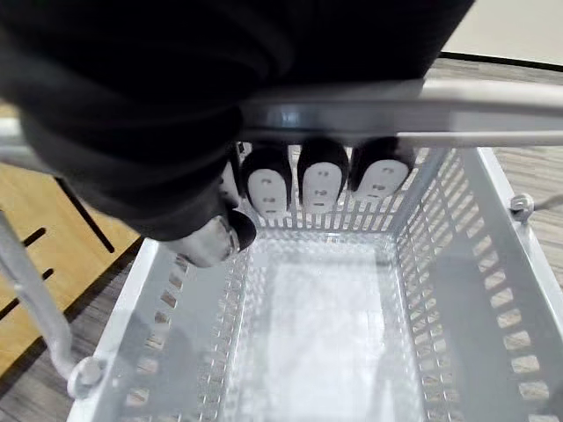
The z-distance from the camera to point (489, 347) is 7 inches.
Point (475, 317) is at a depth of 8 inches.
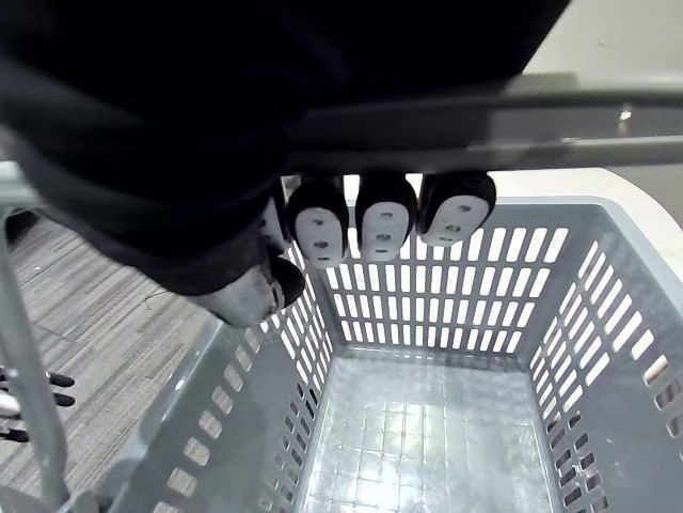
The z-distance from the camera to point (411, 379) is 13 inches.
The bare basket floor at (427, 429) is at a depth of 12 inches.
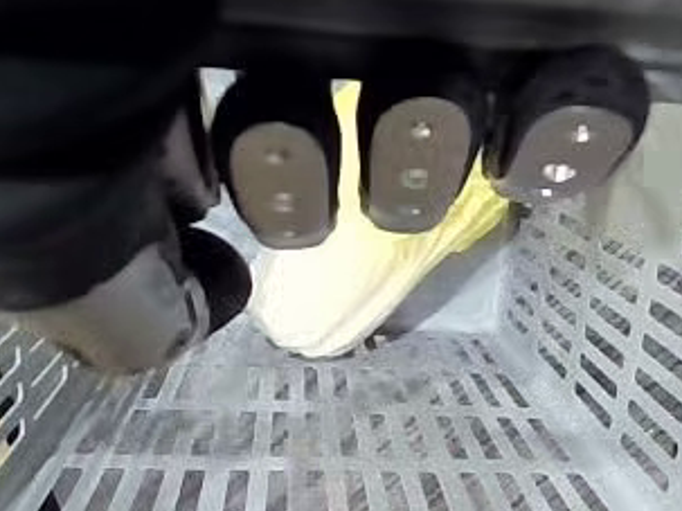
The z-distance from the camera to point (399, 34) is 3 inches.
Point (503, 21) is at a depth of 3 inches.
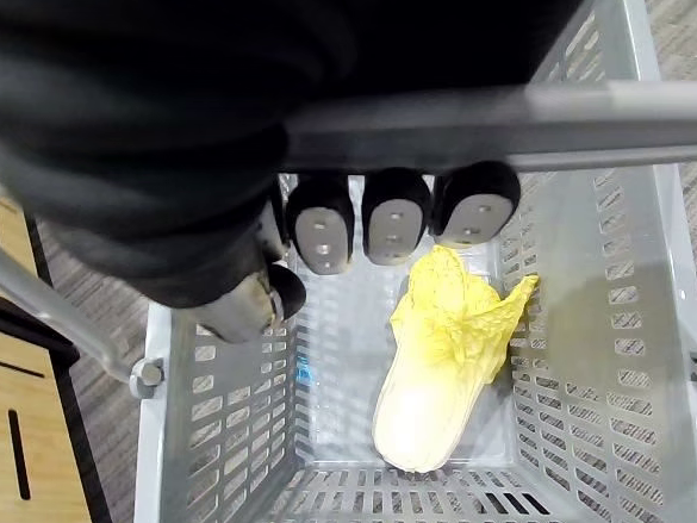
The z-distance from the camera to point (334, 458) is 13 inches.
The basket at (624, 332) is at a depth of 7 inches.
